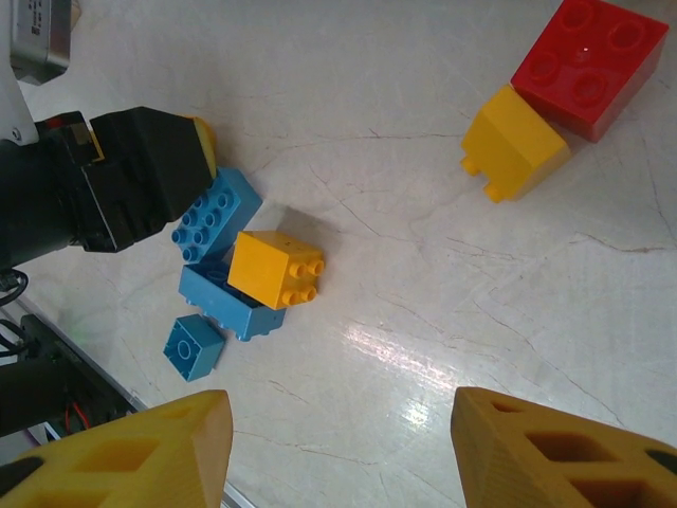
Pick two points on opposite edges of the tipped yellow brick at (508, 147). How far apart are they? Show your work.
Real size ≈ 3.2 cm
Edges: (481, 173), (541, 118)
Apparent size = √((541 - 481)² + (173 - 118)²) = 81 px
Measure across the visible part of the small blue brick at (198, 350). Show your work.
Real size ≈ 3.8 cm
Edges: (168, 336), (218, 359)
Apparent size = √((218 - 168)² + (359 - 336)²) = 55 px
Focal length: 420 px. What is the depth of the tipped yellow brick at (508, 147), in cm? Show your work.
Distance from the camera = focal length · real size / apparent size = 420 · 3.2 / 81 = 16.6 cm
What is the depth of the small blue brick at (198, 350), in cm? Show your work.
Distance from the camera = focal length · real size / apparent size = 420 · 3.8 / 55 = 29.0 cm
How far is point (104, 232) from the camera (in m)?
0.197
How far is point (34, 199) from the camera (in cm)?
18.5
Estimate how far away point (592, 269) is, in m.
0.166
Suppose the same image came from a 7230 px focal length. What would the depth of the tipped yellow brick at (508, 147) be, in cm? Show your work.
Distance from the camera = focal length · real size / apparent size = 7230 · 3.2 / 81 = 285.6 cm
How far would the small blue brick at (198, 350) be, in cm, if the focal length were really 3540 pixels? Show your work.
Distance from the camera = focal length · real size / apparent size = 3540 · 3.8 / 55 = 244.6 cm
